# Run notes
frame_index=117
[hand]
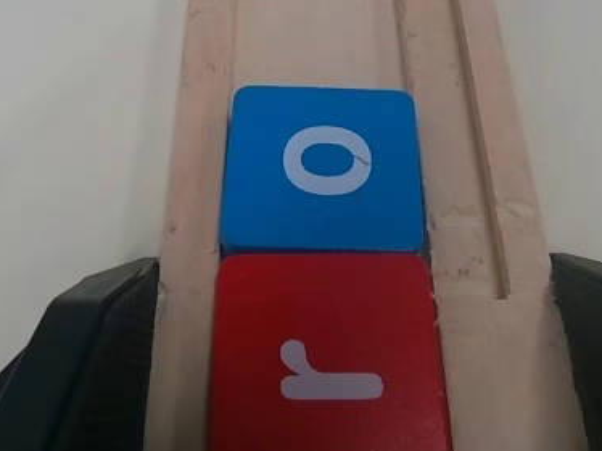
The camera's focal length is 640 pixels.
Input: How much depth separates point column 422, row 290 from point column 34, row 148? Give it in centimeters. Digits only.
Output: 2.6
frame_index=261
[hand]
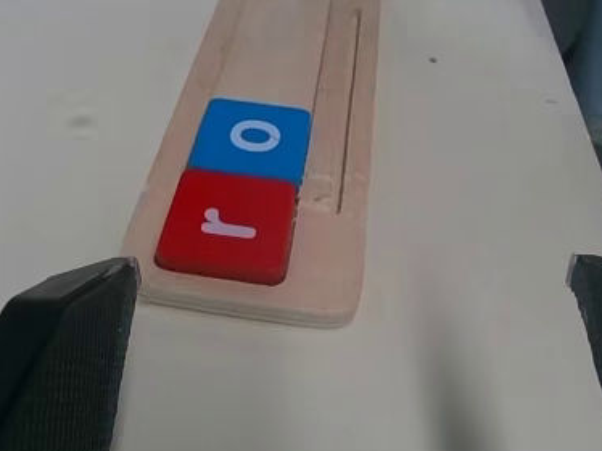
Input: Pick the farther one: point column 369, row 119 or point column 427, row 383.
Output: point column 369, row 119
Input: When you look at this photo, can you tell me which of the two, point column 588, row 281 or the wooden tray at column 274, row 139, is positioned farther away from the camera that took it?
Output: wooden tray at column 274, row 139
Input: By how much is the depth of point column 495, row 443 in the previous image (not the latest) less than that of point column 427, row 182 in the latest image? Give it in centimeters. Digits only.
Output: 9.3
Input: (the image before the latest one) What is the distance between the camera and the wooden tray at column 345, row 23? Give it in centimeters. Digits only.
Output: 11.4
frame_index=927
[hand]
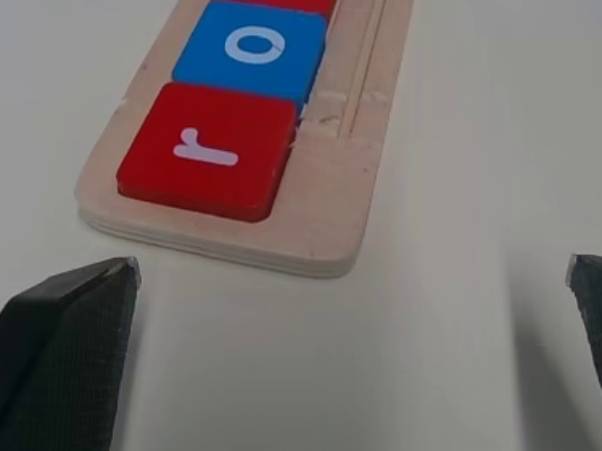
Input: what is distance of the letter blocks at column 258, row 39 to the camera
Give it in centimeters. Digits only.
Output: 13.3
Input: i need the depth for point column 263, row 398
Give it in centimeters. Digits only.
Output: 10.1
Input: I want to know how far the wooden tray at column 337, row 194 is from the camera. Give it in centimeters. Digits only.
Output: 11.6
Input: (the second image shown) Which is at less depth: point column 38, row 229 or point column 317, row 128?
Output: point column 38, row 229
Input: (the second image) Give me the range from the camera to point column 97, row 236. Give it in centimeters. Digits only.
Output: 14.8
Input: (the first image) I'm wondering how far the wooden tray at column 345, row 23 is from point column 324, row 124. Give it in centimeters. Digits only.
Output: 2.8
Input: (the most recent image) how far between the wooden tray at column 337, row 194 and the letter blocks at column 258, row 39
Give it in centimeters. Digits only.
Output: 4.1
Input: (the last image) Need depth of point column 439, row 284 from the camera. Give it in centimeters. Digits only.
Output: 11.4
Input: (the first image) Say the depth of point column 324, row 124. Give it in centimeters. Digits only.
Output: 9.6
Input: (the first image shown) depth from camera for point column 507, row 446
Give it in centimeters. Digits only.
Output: 7.8
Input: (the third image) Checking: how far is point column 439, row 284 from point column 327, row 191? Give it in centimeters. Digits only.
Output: 2.6
